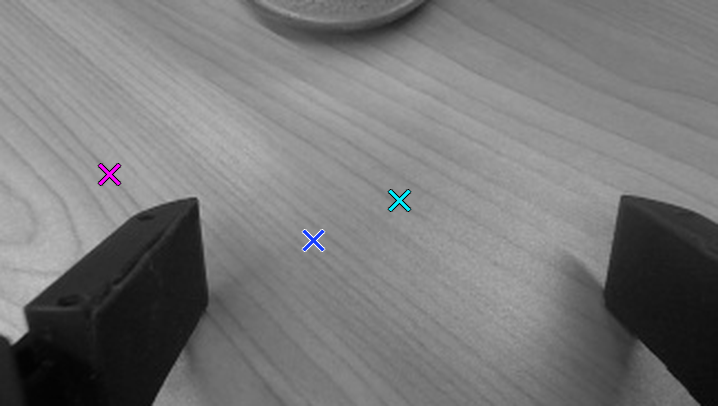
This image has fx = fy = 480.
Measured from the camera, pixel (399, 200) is 10.3 centimetres away.
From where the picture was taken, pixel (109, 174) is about 10.7 centimetres away.
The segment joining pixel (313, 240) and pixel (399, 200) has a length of 2.0 centimetres.
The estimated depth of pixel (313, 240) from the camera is 9.9 centimetres.
